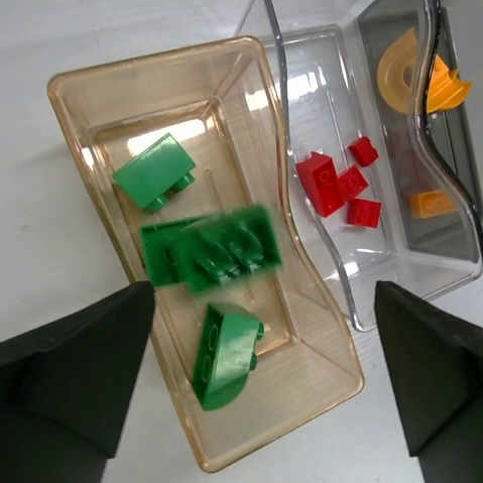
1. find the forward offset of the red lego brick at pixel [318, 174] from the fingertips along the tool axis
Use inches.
3.4
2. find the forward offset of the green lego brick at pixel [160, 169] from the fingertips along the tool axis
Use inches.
2.1
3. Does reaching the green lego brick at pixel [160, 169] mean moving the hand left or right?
left
